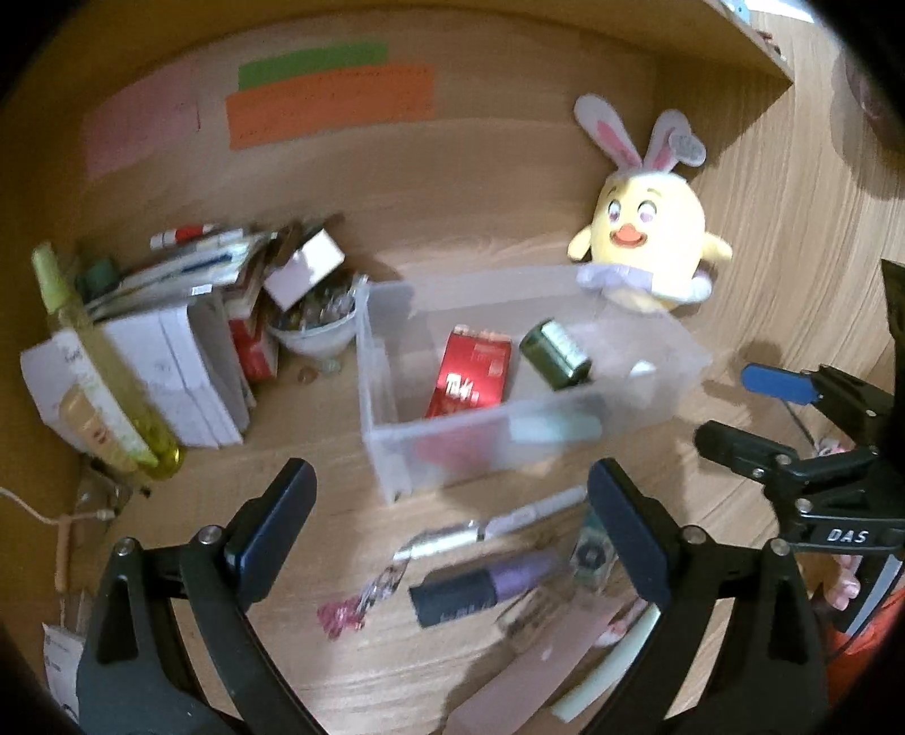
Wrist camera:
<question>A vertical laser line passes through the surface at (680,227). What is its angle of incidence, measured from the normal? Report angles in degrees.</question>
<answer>62</answer>
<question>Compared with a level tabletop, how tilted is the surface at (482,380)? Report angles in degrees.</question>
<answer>19</answer>
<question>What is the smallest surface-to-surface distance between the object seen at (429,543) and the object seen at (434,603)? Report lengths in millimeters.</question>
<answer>24</answer>
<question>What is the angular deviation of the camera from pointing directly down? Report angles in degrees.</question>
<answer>48</answer>
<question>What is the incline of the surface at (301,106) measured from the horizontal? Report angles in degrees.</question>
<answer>90</answer>
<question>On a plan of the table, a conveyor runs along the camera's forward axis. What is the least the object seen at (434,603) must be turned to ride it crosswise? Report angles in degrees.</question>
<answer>19</answer>
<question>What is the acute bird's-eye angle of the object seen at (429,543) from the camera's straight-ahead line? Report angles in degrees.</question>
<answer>75</answer>
